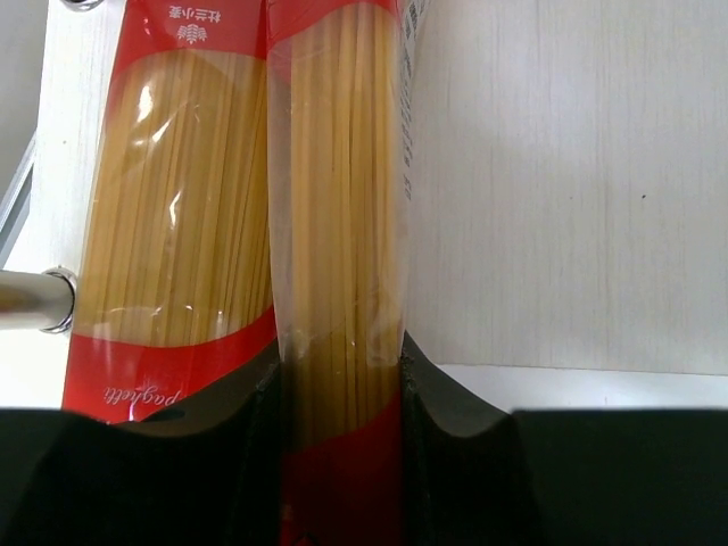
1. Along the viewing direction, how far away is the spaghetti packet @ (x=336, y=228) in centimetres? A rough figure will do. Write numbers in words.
Eleven centimetres
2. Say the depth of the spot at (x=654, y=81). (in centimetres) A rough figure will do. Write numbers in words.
Seventeen centimetres
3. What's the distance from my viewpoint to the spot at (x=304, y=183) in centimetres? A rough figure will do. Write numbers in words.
Eleven centimetres
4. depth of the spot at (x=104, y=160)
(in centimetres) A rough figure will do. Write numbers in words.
Eighteen centimetres
